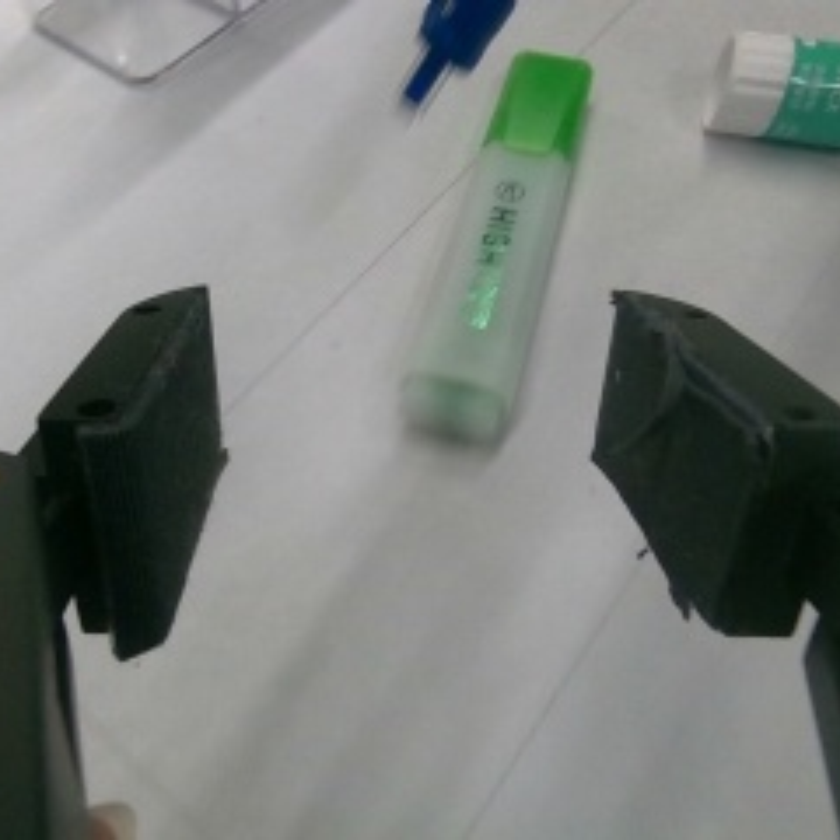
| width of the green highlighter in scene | 2.4 cm |
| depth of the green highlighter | 17.7 cm |
